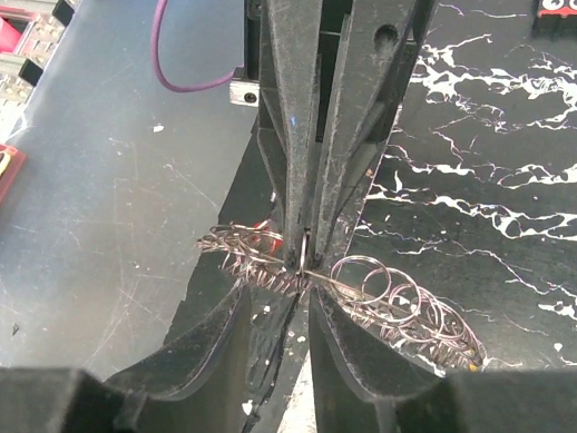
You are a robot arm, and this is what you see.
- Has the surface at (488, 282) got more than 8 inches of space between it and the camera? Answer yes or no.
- yes
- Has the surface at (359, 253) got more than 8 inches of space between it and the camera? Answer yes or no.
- yes
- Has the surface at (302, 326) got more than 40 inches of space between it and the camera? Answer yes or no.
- no
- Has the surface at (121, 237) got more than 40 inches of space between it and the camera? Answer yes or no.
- no
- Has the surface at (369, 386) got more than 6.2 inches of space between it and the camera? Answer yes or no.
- no
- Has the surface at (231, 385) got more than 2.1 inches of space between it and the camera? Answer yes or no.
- yes
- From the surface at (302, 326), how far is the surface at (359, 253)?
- It's about 3.6 inches.
